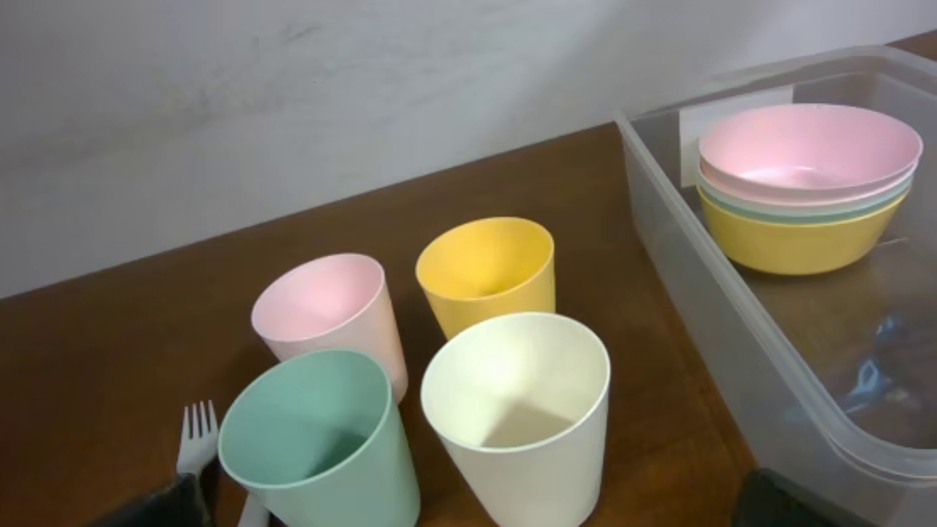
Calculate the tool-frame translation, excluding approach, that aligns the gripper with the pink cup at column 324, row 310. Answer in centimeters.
9.6 left; 8.0 down
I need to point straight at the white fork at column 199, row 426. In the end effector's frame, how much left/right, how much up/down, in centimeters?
18.7 left; 16.1 down
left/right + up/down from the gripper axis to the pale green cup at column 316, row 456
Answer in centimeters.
8.6 left; 12.7 down
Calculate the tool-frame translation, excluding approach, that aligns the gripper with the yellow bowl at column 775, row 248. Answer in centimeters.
17.7 right; 4.0 down
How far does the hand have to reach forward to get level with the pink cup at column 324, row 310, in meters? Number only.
0.233
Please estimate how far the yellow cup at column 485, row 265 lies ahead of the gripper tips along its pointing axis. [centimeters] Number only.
24.2
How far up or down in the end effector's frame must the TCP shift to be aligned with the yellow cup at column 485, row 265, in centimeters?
5.3 down
